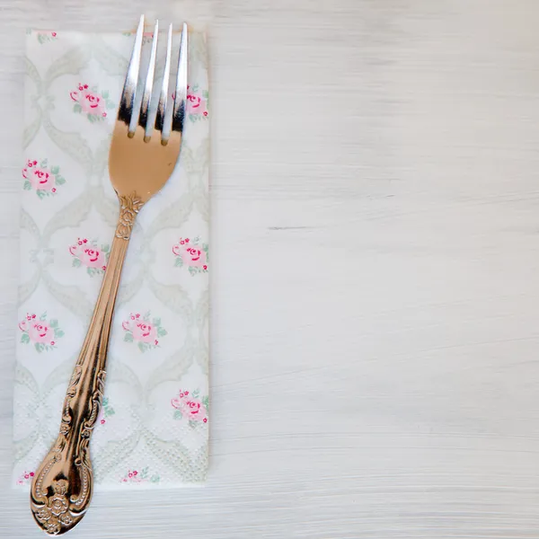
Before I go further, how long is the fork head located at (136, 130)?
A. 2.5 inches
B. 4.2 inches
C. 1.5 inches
A.
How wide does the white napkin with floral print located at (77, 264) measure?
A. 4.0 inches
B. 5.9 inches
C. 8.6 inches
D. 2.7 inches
D.
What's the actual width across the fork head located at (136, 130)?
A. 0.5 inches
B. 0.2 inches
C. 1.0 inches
C.
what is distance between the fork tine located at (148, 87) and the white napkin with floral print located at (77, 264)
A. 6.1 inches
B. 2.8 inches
B.
